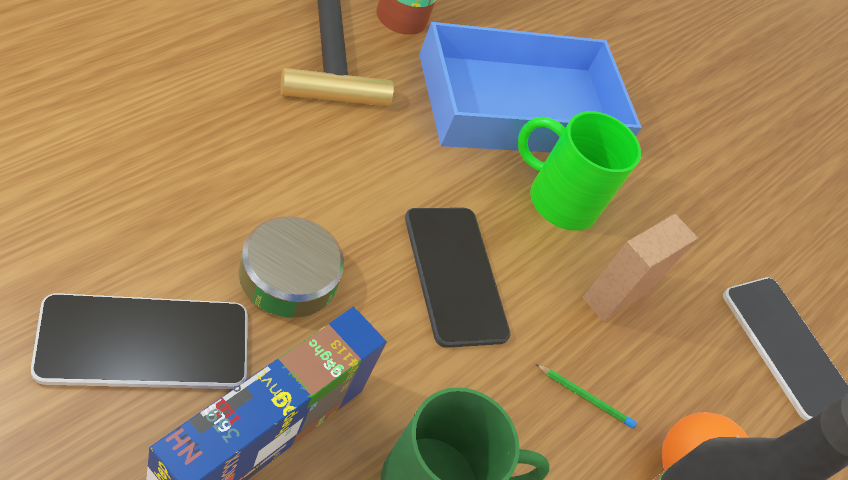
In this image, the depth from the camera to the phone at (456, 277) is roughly 796 millimeters.
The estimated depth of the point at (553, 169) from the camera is 847 millimeters.
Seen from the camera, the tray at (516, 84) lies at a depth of 982 millimeters.
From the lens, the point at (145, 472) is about 629 millimeters away.
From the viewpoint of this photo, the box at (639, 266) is 762 millimeters away.
